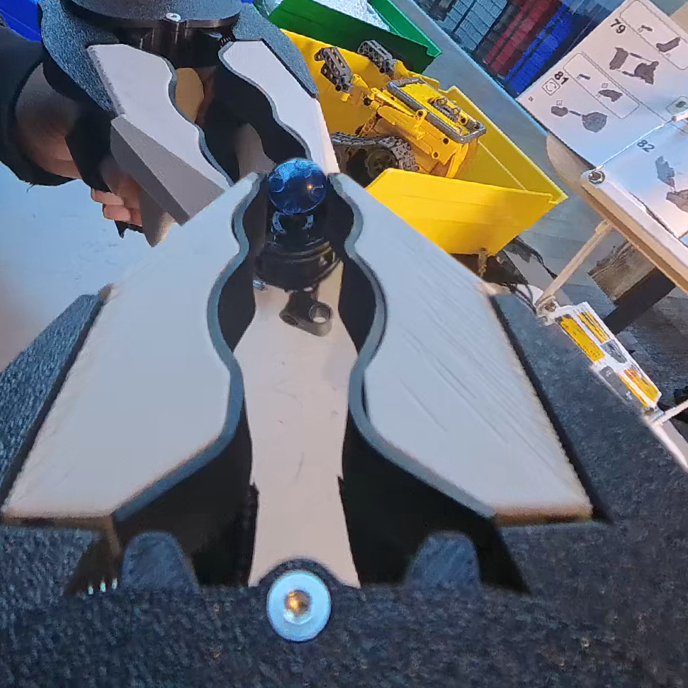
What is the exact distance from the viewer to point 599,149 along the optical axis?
47.4cm

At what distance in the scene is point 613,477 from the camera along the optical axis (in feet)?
0.24

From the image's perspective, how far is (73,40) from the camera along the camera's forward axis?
0.572 feet

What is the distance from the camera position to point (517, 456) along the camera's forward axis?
75 mm

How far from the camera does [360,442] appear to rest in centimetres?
7.7

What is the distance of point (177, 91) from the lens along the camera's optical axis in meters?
0.21

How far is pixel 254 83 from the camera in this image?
19.1 cm

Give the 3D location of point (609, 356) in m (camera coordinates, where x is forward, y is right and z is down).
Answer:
(0.644, 0.281, 0.002)

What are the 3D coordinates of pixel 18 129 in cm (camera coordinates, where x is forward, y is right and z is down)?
(25.6, -16.1, -10.7)

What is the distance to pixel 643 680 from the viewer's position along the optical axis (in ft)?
0.18

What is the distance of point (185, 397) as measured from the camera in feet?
0.26

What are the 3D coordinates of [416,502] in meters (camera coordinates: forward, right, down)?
(0.075, 0.008, 0.018)
